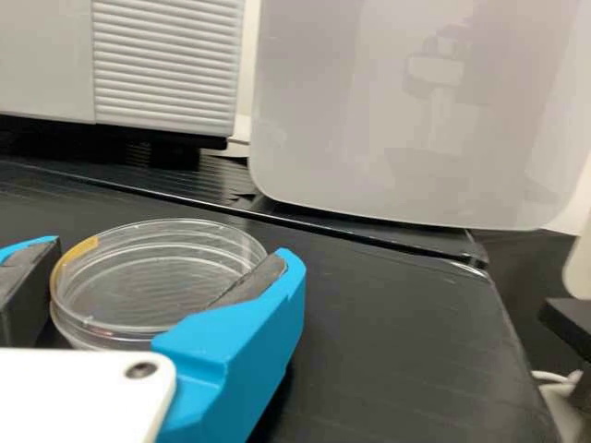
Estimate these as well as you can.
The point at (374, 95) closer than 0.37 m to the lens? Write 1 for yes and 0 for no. 1
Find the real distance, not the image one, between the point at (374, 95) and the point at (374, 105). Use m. roughly 0.005 m
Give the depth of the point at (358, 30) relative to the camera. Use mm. Maybe 201 mm.
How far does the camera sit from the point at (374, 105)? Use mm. It's 216 mm away.
